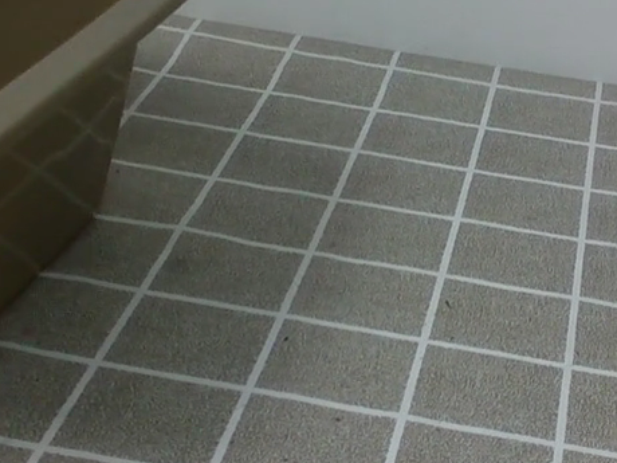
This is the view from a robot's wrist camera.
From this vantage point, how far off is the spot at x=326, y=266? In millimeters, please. ~430 millimeters
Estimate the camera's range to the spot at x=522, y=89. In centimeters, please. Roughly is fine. ~56 centimeters
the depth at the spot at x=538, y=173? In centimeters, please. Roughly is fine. ~49 centimeters
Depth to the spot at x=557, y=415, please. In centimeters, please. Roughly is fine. ~36 centimeters
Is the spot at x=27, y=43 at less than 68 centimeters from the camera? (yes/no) yes
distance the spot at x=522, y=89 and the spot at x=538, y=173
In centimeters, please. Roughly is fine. ~8 centimeters
